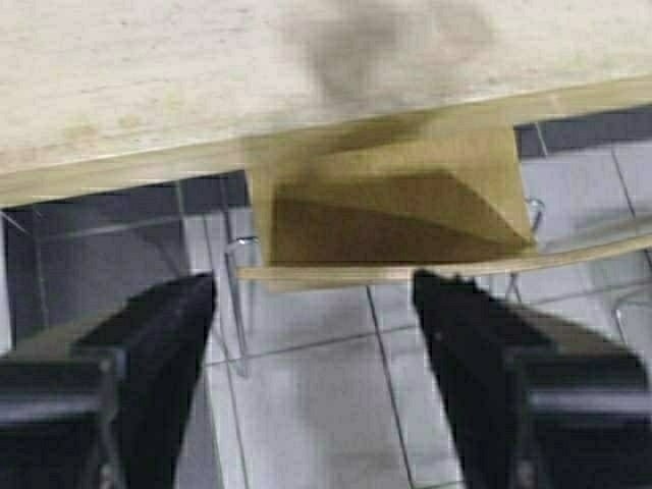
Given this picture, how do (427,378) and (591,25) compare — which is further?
(427,378)

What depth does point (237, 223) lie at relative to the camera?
1.266 m

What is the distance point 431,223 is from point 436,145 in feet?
0.353

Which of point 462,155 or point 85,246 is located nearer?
point 462,155

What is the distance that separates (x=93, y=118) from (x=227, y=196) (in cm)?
70.3

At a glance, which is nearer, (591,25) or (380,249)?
(591,25)

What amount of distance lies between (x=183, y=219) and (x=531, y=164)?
682mm

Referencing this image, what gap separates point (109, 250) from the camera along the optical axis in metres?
1.244

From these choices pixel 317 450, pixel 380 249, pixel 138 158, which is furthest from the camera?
pixel 317 450

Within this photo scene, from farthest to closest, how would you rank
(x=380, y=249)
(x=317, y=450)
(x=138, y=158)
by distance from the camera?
(x=317, y=450), (x=380, y=249), (x=138, y=158)

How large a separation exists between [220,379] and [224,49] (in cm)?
72.9

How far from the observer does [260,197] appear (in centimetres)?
87.2

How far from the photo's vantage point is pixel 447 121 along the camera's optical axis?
0.609 m

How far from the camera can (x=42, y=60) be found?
0.586 meters

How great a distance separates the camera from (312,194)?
0.877 meters

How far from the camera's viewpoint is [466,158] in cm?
88.9

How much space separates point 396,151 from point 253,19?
33.4 cm

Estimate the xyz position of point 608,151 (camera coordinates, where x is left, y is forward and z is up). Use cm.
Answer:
(-56.0, 135.3, 22.5)

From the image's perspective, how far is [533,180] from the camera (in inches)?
51.93

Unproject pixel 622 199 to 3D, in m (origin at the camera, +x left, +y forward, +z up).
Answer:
(-0.573, 1.316, 0.125)

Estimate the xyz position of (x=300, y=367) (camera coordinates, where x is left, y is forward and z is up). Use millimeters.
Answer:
(52, 1217, -188)

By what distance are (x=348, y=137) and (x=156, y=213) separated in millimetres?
745

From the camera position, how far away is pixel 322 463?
1.187 m
